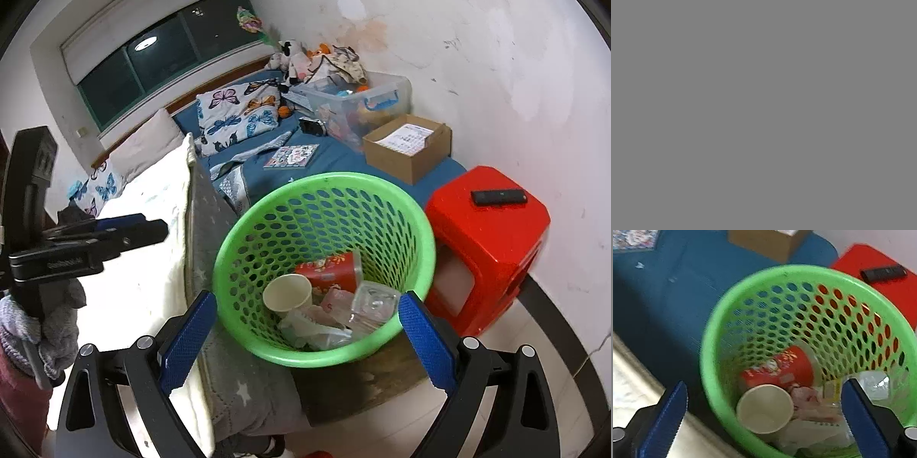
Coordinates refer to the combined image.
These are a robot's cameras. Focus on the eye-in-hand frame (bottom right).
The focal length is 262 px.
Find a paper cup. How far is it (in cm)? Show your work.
Pixel: (765, 409)
Edges: (743, 393), (787, 424)
Size in the image = sqrt((787 - 743)**2 + (424 - 393)**2) = 54 px
True size ~ 6.9 cm
Distance = focal length * true size / size in the image = 262 * 6.9 / 54 = 33.5 cm
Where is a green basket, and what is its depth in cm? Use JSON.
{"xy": [717, 366], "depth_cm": 25.6}
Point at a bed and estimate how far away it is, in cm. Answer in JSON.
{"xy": [661, 282], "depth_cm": 66.9}
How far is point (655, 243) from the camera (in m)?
0.76
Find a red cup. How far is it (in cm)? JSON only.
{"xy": [784, 369], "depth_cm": 38.5}
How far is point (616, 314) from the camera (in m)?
0.59
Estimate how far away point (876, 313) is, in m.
0.35
